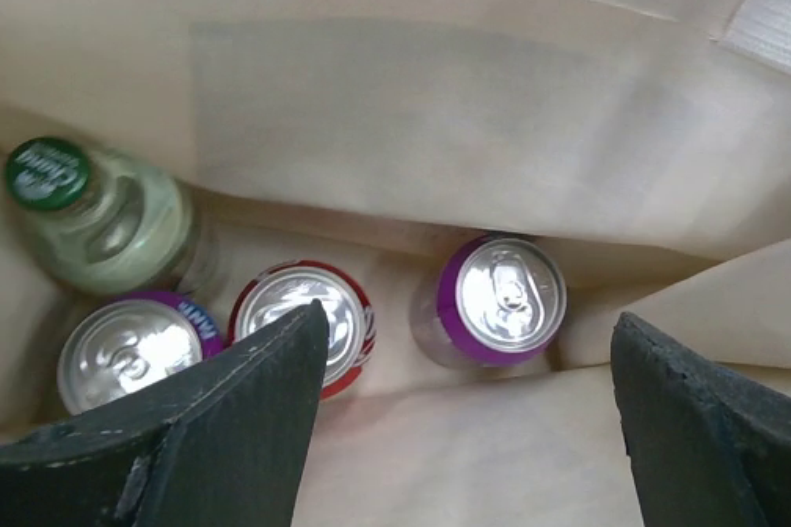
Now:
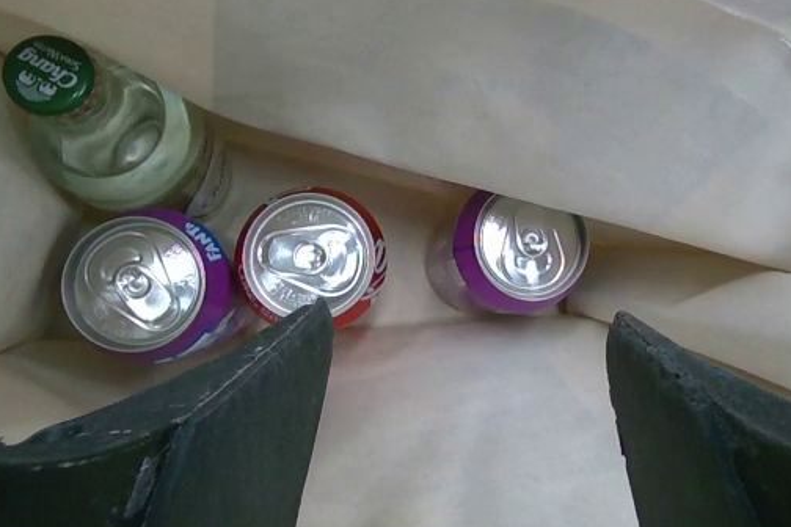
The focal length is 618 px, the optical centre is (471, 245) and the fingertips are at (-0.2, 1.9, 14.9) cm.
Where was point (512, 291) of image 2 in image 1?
[496, 345]
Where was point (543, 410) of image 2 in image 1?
[531, 455]
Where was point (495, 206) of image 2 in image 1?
[473, 263]
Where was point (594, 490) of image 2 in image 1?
[588, 522]
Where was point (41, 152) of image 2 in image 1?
[36, 245]
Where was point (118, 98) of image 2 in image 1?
[107, 188]
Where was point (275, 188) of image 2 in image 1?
[265, 264]
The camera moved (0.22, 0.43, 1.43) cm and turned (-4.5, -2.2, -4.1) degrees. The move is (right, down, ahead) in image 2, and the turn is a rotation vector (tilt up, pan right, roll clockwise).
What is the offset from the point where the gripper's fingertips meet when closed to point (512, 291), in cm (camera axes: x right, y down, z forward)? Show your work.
In image 1: (496, 345)
Lens distortion: small
Corrected for the turn = (496, 345) rotated by (4.5, 2.2, 4.1) degrees = (514, 298)
Parallax in y = 298 - 291 = 7 px, too small to triangulate
Depth: about 27.7 cm
Right of the camera = (x - centre x) * depth / focal length = (512 - 471) * 27.7 / 618 = 1.8 cm
Down from the camera = (y - centre y) * depth / focal length = (291 - 245) * 27.7 / 618 = 2.1 cm
Offset = (right, down, depth) - fingertips = (1.8, 2.1, 27.7) - (-0.2, 1.9, 14.9) = (2.0, 0.2, 12.8) cm
Between the fingers? no
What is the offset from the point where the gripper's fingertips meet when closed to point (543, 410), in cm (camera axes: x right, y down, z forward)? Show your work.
In image 1: (531, 455)
Lens distortion: small
Corrected for the turn = (531, 455) rotated by (4.5, 2.2, 4.1) degrees = (540, 407)
Parallax in x = 540 - 543 = -3 px, too small to triangulate
Depth: about 25.6 cm
Right of the camera = (x - centre x) * depth / focal length = (543 - 471) * 25.6 / 618 = 3.0 cm
Down from the camera = (y - centre y) * depth / focal length = (410 - 245) * 25.6 / 618 = 6.8 cm
Offset = (right, down, depth) - fingertips = (3.0, 6.8, 25.6) - (-0.2, 1.9, 14.9) = (3.2, 4.9, 10.7) cm
Between the fingers? no
